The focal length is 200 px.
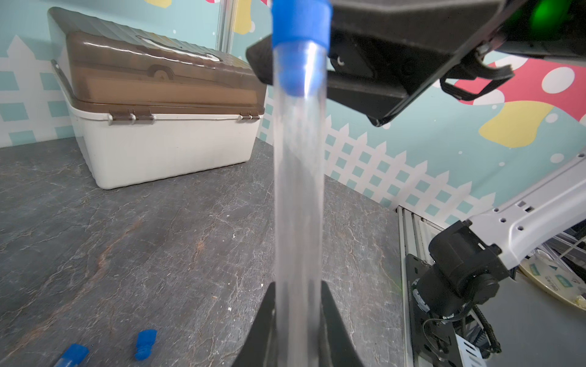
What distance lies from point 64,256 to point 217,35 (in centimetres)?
69.1

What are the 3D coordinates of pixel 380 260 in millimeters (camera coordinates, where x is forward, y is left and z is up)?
(431, -176, -163)

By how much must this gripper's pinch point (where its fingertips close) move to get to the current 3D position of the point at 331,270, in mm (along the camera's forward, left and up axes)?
(272, -63, -105)

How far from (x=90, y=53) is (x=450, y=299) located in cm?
59.7

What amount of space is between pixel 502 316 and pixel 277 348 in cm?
59.0

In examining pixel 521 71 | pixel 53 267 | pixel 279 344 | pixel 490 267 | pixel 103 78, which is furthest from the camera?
pixel 521 71

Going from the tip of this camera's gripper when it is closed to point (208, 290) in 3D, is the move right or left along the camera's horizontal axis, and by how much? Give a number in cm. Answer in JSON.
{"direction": "left", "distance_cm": 11.8}

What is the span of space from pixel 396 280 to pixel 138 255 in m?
0.44

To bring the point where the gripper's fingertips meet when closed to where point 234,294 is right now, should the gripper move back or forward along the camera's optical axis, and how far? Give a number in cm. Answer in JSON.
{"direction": "forward", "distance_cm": 18.5}

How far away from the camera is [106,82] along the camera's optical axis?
0.899 feet

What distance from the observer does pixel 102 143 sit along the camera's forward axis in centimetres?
29.8

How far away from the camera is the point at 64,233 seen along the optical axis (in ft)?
0.89

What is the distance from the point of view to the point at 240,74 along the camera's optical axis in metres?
0.42

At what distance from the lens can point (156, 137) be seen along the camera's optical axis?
34.3 cm

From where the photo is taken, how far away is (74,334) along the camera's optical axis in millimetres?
202

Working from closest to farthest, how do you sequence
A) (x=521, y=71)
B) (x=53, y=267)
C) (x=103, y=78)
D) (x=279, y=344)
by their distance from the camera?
(x=279, y=344) < (x=53, y=267) < (x=103, y=78) < (x=521, y=71)

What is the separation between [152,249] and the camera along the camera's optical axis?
11.46 inches

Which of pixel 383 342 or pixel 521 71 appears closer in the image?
pixel 383 342

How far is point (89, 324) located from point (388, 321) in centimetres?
38.3

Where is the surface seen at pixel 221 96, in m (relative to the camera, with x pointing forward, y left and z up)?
(0.409, 0.151, 0.152)

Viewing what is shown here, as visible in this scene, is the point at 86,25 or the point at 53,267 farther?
the point at 86,25

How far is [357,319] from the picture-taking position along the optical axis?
31.0 centimetres

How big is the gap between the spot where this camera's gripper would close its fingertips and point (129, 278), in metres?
0.27

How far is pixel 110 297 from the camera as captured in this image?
0.23m

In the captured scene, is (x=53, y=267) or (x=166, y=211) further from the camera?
(x=166, y=211)

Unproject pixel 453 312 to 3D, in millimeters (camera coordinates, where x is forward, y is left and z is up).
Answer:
(333, -256, -205)

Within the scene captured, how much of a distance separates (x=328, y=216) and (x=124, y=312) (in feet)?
1.26
